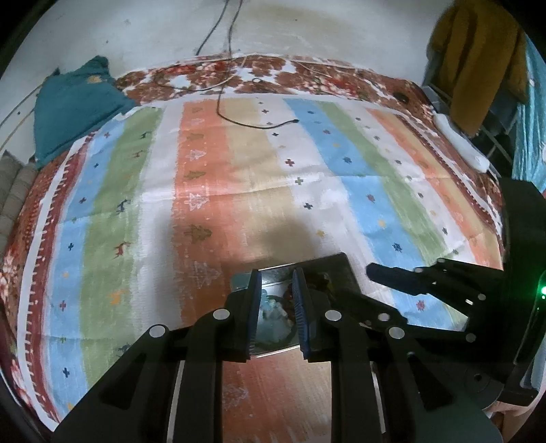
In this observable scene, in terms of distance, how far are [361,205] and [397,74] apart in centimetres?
112.8

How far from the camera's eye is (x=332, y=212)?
0.360 m

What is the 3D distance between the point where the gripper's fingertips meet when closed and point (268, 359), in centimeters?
15.7

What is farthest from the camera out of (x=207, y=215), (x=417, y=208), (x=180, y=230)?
(x=417, y=208)

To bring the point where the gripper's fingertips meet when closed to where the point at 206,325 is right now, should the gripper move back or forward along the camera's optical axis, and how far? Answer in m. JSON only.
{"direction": "back", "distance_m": 0.060}

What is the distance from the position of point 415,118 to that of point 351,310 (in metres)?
1.083

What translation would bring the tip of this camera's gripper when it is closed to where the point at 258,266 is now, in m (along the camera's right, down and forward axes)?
(-0.026, 0.024, 0.159)

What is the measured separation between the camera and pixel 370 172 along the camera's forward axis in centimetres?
43.6

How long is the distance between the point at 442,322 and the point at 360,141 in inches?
19.10

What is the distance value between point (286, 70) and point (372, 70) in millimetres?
555

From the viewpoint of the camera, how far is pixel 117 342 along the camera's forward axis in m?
0.186

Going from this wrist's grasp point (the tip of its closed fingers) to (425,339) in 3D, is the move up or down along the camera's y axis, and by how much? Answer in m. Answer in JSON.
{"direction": "down", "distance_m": 0.024}

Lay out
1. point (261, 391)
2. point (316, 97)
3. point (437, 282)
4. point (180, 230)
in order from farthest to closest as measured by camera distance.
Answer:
point (316, 97)
point (180, 230)
point (261, 391)
point (437, 282)

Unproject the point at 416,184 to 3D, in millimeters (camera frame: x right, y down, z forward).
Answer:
(370, -106, 460)

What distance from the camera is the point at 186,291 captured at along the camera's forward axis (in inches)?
9.64

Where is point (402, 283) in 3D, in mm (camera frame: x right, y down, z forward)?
(99, 46, 139)

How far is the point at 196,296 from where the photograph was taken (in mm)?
243

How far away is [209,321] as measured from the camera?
0.239ft

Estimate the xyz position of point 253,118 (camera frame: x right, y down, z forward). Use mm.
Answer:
(-62, -279, 498)

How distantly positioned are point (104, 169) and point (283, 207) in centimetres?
41.4

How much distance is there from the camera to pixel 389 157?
0.501 meters

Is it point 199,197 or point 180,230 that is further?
point 199,197

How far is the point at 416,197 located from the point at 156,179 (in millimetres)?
575

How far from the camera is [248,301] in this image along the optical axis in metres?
0.089

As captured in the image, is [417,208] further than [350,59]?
No

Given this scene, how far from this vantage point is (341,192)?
1.260ft

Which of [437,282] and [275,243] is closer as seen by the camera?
[437,282]
